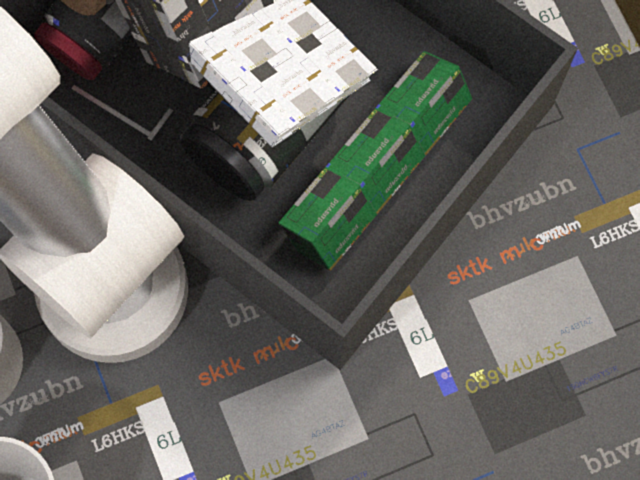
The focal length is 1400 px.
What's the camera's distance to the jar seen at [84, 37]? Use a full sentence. From where the picture was taken, the jar seen at [84, 37] is about 1.163 meters away.
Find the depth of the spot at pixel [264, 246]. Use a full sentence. The z-distance from the camera to the spot at pixel [264, 246] is 1.178 meters.
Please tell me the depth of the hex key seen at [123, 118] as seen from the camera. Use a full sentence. From the lens, the hex key seen at [123, 118] is about 1.204 meters away.
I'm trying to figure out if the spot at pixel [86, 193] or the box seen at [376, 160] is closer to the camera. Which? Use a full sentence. Depth-wise, of the spot at pixel [86, 193] and the box seen at [376, 160], the nearer is the spot at pixel [86, 193].
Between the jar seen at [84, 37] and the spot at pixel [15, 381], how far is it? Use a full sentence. Measured point to point, the spot at pixel [15, 381] and the jar seen at [84, 37] are 0.289 meters apart.
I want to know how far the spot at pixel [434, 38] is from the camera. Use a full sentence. The z-distance from the camera to the spot at pixel [434, 38] is 1.235 meters.
